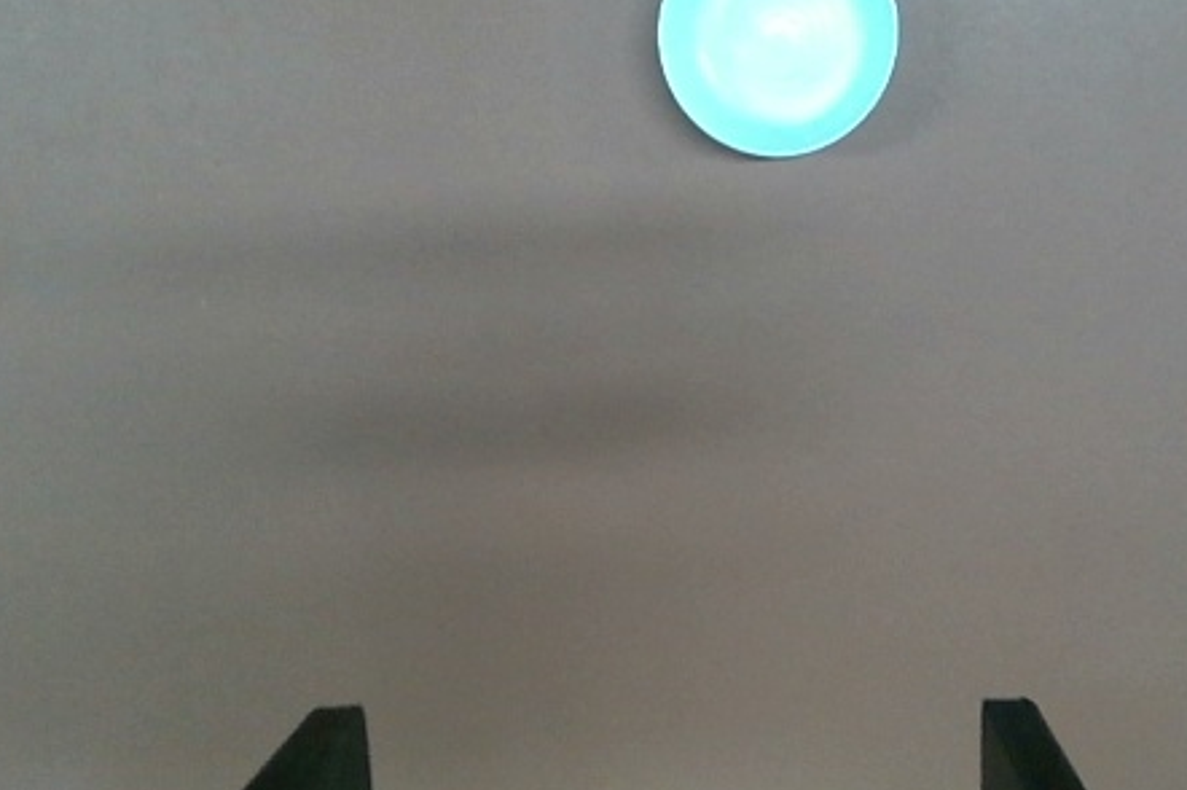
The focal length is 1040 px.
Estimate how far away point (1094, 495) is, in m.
0.61
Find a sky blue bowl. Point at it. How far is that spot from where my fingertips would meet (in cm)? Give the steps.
Where the fingertips would meet: pixel (676, 718), depth ≈ 16.4 cm
Sky blue bowl: pixel (777, 6), depth ≈ 54.6 cm
Ahead = object depth − fingertip depth = 54.6 − 16.4 = 38.2 cm
Right of the fingertips ≈ 2.8 cm
Down from the fingertips ≈ -23.5 cm
Distance = √(ahead² + right² + down²) = √(38.2² + 2.8² + (-23.5)²) = 44.9 cm
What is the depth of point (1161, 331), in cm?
58.5
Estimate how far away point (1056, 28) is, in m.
0.55
